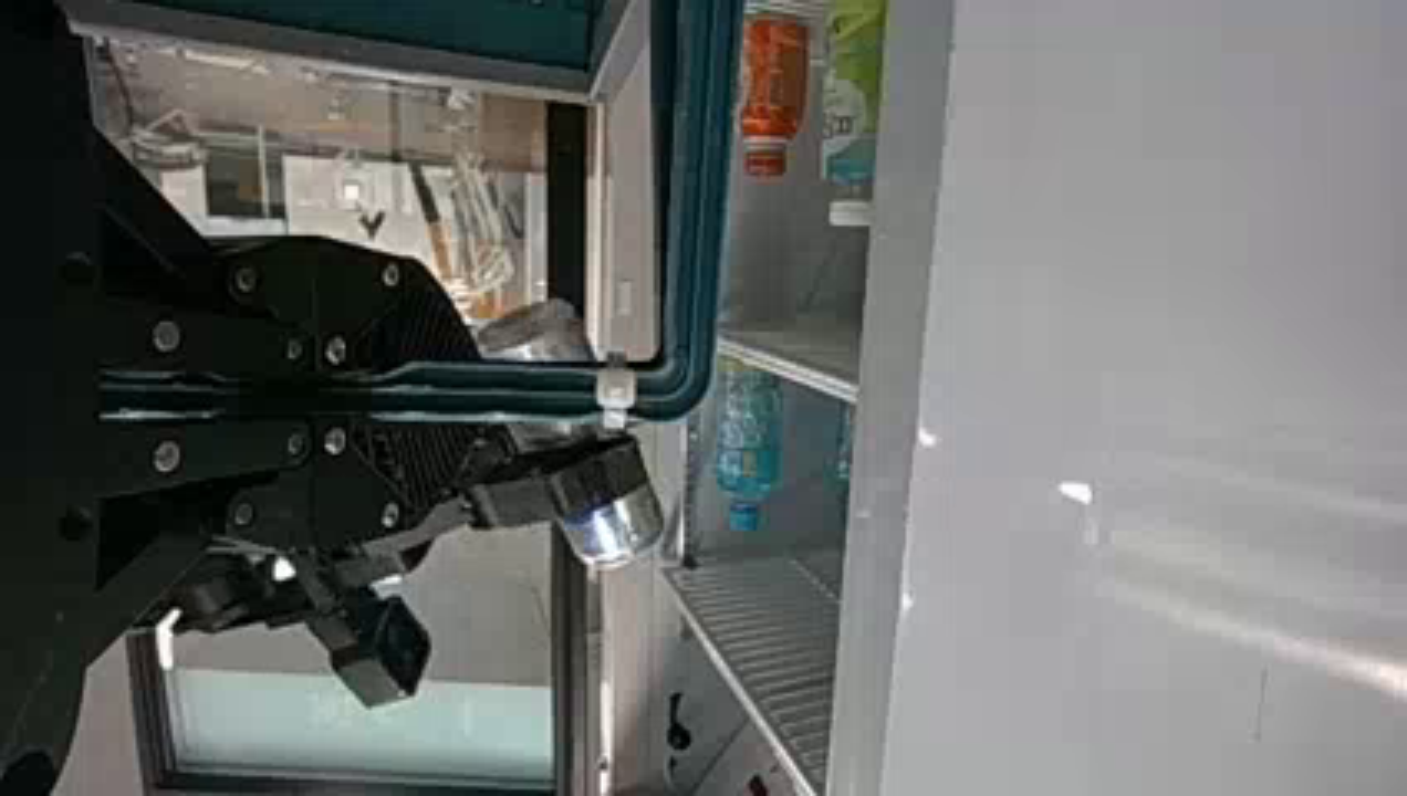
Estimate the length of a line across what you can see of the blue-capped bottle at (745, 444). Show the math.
Actual size ≈ 6.0 cm
Edge pixels: (717, 443), (777, 446)
Size in the image = sqrt((777 - 717)^2 + (446 - 443)^2) = 60 px
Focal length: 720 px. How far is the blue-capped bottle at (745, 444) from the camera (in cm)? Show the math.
Distance = focal length * actual size / size in the image = 720 * 6.0 / 60 = 72.0 cm
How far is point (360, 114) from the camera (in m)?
0.78
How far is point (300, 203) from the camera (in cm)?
79.5
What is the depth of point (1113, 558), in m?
0.33
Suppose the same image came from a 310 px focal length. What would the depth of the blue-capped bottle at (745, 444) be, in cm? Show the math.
Distance = focal length * actual size / size in the image = 310 * 6.0 / 60 = 31.0 cm
